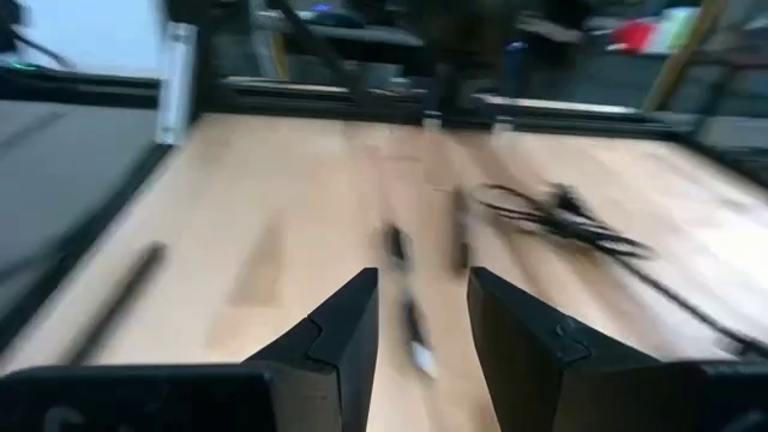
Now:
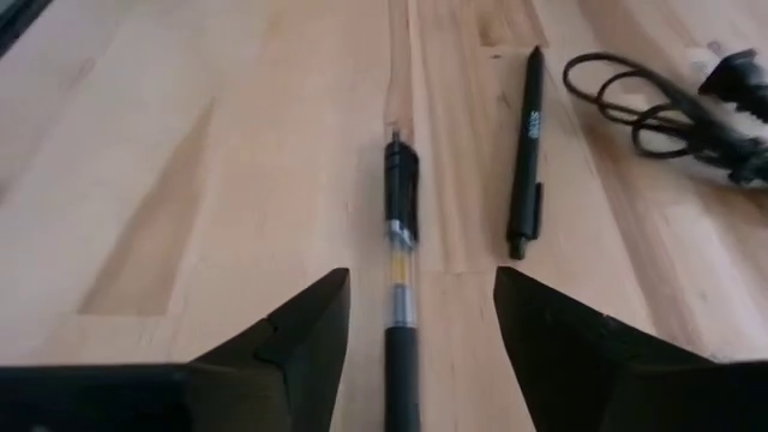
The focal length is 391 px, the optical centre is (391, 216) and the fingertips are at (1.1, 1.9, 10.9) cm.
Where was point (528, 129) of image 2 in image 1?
[460, 220]
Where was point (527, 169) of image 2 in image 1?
[462, 237]
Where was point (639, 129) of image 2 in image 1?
[518, 219]
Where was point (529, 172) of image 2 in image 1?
[464, 238]
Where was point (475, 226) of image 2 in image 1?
[438, 268]
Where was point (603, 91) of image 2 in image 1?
[496, 202]
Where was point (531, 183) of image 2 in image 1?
[465, 242]
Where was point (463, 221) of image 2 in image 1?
[432, 264]
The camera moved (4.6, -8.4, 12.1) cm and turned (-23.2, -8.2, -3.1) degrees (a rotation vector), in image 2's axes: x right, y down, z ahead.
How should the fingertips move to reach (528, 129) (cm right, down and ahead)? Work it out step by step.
Match in image 1: (460, 220)
Lens distortion: small
Corrected for the turn = (460, 220) rotated by (23.2, 8.2, 3.1) degrees = (533, 56)
Parallax in y = 56 - 129 = -73 px
Pixels from centre = 56 - 216 = -160 px
Depth = (focal length × move down - pixels from centre × move ahead) / parallax = (391 × (-8.4) - (-160) × 12.1) / (-73) = (-3284.4 - (-1936)) / (-73) = -1348.4 / (-73) = 18.5 cm
Right of the camera = (x - centre x) × depth / focal length = (528 - 391) × 18.5 / 391 = 6.5 cm
Down from the camera = (y - centre y) × depth / focal length = (129 - 216) × 18.5 / 391 = -4.1 cm
Offset = (right, down, depth) - fingertips = (6.5, -4.1, 18.5) - (1.1, 1.9, 10.9) = (5.4, -6.0, 7.6) cm
Between the fingers? no
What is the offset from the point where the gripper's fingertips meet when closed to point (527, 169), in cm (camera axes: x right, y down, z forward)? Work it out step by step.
Match in image 1: (462, 237)
Lens distortion: small
Corrected for the turn = (462, 237) rotated by (23.2, 8.2, 3.1) degrees = (532, 76)
Parallax in y = 76 - 169 = -93 px
Pixels from centre = 76 - 216 = -140 px
Depth = (focal length × move down - pixels from centre × move ahead) / parallax = (391 × (-8.4) - (-140) × 12.1) / (-93) = (-3284.4 - (-1694)) / (-93) = -1590.4 / (-93) = 17.1 cm
Right of the camera = (x - centre x) × depth / focal length = (527 - 391) × 17.1 / 391 = 5.9 cm
Down from the camera = (y - centre y) × depth / focal length = (169 - 216) × 17.1 / 391 = -2.1 cm
Offset = (right, down, depth) - fingertips = (5.9, -2.1, 17.1) - (1.1, 1.9, 10.9) = (4.8, -4.0, 6.2) cm
Between the fingers? no
